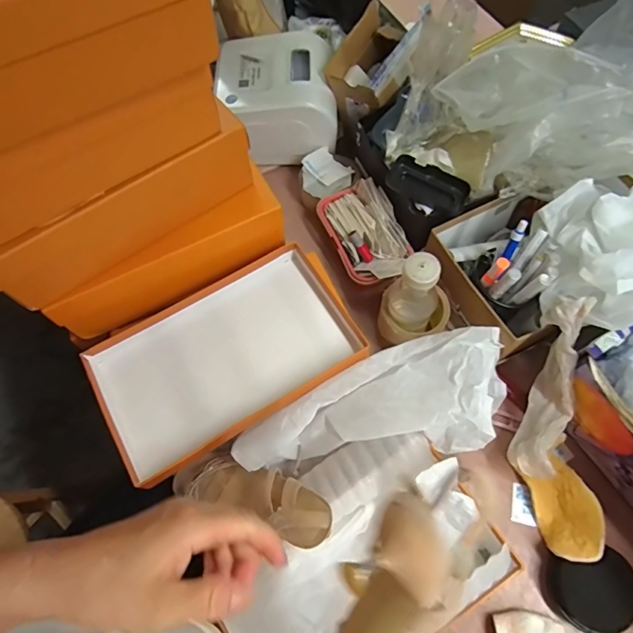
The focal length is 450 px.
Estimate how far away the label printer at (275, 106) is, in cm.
75.2
